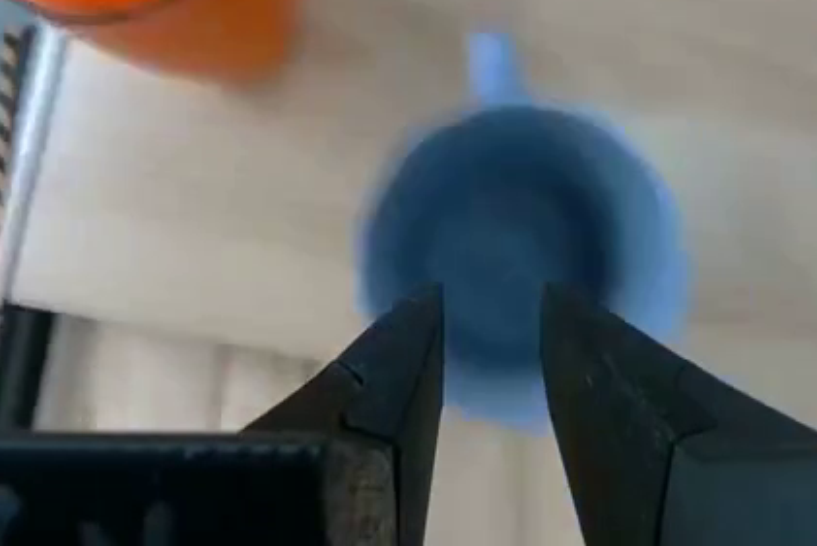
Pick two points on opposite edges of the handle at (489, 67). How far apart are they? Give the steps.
Physical size ≈ 2.2 cm
Opposite edges: (469, 70), (519, 65)
Apparent size = √((519 − 469)² + (70 − 65)²) = 50 px
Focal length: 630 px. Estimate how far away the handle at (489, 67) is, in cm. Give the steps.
Depth = focal length × physical size ÷ apparent size = 630 × 2.2 ÷ 50 = 27.7 cm
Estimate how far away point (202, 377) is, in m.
0.315
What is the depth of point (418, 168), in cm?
17.6
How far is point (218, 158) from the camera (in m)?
0.283
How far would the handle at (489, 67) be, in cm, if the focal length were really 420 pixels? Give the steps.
Depth = focal length × physical size ÷ apparent size = 420 × 2.2 ÷ 50 = 18.5 cm
